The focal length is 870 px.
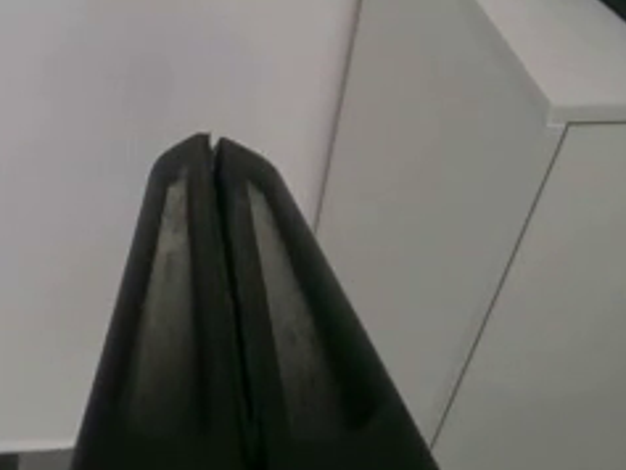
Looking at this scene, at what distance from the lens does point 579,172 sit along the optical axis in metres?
0.403

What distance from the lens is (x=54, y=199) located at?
0.705m

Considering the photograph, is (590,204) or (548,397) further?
(548,397)

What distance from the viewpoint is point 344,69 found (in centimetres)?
67.4

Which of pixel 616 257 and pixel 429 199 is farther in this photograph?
pixel 429 199

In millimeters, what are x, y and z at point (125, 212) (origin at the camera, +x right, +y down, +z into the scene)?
(-159, -19, 726)

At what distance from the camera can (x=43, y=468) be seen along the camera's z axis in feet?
3.185

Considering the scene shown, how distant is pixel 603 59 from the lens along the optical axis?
0.416m

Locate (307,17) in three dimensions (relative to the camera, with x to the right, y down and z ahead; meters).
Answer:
(-0.006, -0.157, 0.636)

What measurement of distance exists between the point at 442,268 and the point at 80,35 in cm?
29.9

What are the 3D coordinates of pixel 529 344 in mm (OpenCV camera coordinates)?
(109, 56, 487)

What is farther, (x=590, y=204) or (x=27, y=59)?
(x=27, y=59)

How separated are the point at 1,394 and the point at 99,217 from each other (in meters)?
0.272

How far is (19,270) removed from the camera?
75.5cm

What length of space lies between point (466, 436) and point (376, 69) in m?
0.241

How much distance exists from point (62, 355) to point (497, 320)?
517 mm

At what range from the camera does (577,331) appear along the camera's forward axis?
489mm

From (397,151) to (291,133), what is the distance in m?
0.152

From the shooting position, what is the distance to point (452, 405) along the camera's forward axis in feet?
1.702

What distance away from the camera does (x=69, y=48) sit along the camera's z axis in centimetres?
61.0

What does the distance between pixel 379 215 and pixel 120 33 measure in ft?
0.733
